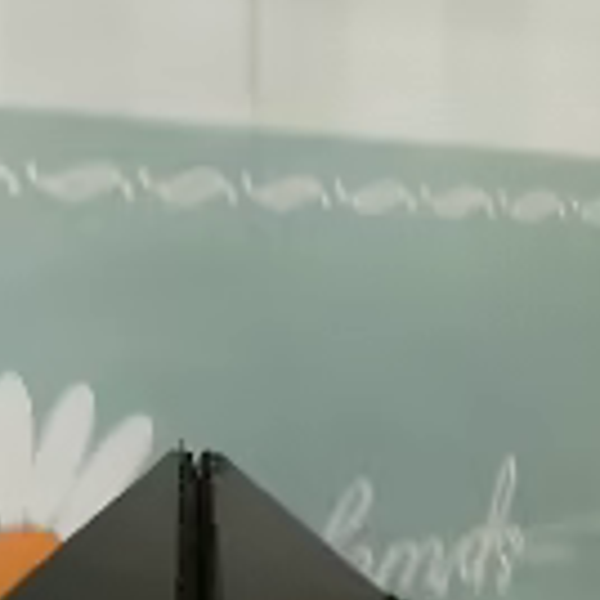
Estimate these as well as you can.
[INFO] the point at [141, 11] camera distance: 32 cm
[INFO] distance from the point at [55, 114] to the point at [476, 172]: 16 cm
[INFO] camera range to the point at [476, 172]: 39 cm
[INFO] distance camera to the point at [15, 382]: 30 cm
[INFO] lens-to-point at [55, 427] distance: 30 cm
